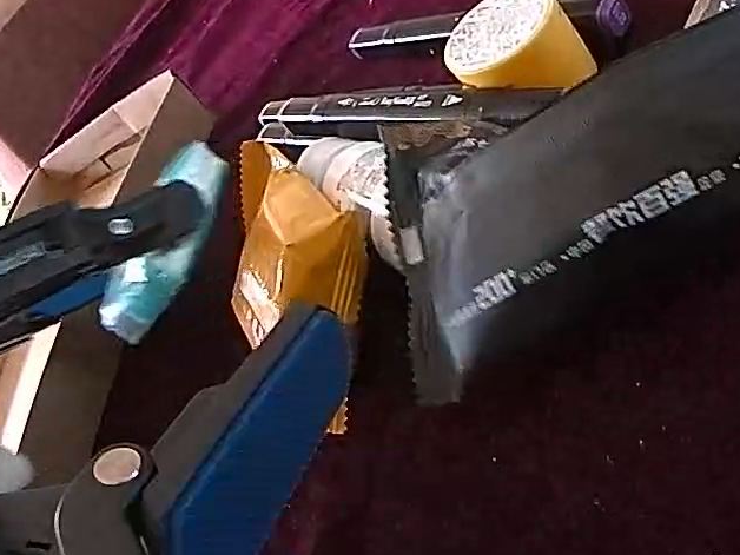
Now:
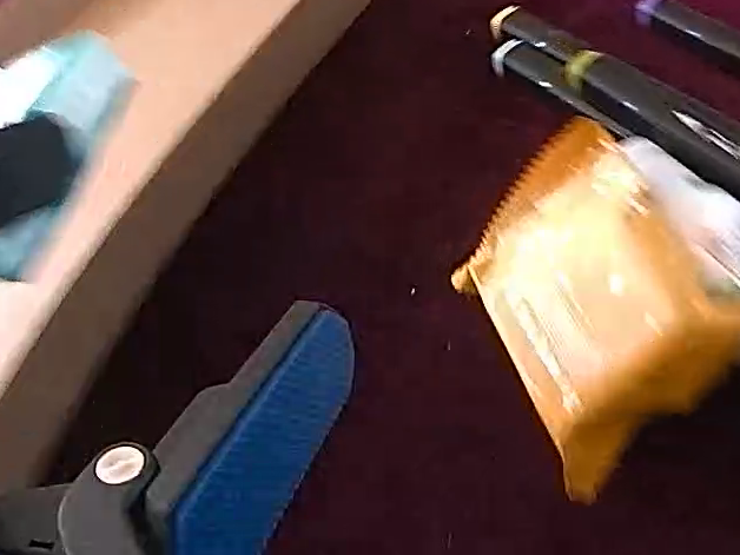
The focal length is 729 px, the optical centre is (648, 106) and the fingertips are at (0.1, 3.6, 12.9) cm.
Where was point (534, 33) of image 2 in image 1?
[276, 111]
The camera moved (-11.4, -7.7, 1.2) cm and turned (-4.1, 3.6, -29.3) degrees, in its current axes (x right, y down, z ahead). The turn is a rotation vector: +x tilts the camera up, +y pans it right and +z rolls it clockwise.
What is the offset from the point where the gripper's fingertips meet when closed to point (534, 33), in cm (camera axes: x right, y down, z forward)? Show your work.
In image 1: (276, 111)
Lens distortion: too large to triangulate
Depth ≈ 27.2 cm
Right of the camera = (x - centre x) * depth / focal length = (534 - 648) * 27.2 / 729 = -4.3 cm
Down from the camera = (y - centre y) * depth / focal length = (33 - 106) * 27.2 / 729 = -2.7 cm
Offset = (right, down, depth) - fingertips = (-4.3, -2.7, 27.2) - (0.1, 3.6, 12.9) = (-4.4, -6.3, 14.3) cm
Between the fingers? no
